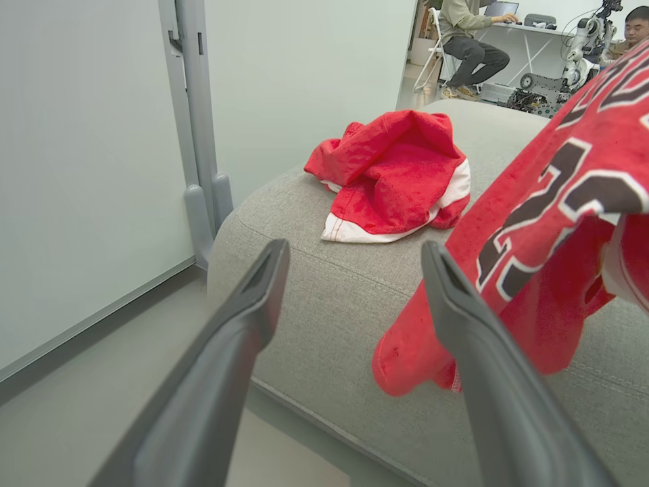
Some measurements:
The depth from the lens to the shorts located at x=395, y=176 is 0.336 metres.
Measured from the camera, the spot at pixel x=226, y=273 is 0.408 metres away.
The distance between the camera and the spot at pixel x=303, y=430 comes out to 0.521 metres.
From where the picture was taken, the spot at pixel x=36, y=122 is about 0.411 metres away.
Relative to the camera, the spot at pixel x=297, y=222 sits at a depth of 0.379 metres.
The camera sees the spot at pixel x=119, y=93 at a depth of 0.482 metres.
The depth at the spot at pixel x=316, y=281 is 0.344 metres.
